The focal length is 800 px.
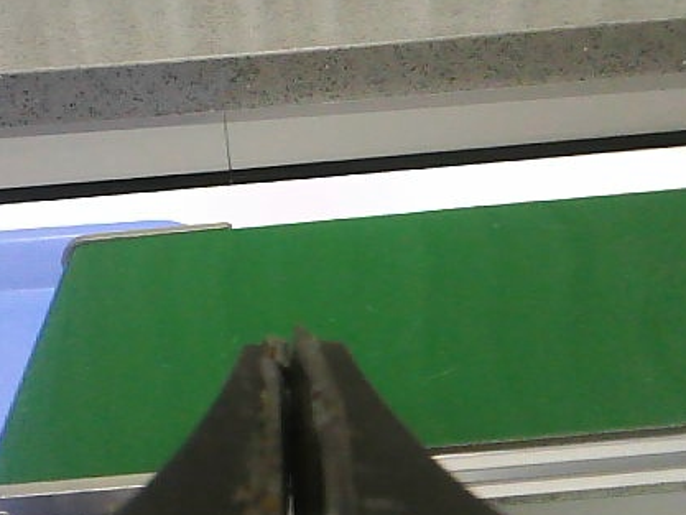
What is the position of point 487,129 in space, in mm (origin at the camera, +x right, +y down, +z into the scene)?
(101, -90, 570)

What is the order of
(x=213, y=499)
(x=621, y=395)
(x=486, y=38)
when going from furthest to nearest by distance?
(x=486, y=38), (x=621, y=395), (x=213, y=499)

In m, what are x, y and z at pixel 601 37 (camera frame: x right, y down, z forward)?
(0.169, -0.145, 0.540)

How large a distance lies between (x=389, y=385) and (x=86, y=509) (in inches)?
4.12

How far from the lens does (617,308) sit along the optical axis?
1.029ft

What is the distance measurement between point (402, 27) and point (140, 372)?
347 mm

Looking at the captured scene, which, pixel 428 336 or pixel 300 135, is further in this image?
pixel 300 135

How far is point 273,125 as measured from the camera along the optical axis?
54.9 centimetres

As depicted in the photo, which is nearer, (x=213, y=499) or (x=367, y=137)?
(x=213, y=499)

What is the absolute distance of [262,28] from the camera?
1.859 ft

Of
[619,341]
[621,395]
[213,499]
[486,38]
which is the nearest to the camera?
[213,499]

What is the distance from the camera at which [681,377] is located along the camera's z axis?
280 millimetres

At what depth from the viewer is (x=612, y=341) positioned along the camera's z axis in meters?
0.298

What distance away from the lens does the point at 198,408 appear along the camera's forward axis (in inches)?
10.78

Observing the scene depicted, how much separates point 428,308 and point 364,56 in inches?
10.18

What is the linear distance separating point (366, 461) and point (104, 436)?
0.658 ft

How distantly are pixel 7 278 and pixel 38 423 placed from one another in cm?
20.7

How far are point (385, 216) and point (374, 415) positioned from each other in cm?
29.0

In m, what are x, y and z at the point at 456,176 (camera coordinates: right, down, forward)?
(0.076, -0.055, 0.549)

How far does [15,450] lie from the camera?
0.261 m

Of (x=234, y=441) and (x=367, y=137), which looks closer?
(x=234, y=441)

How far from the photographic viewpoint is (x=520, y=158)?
583mm

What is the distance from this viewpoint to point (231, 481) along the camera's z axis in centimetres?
8.0
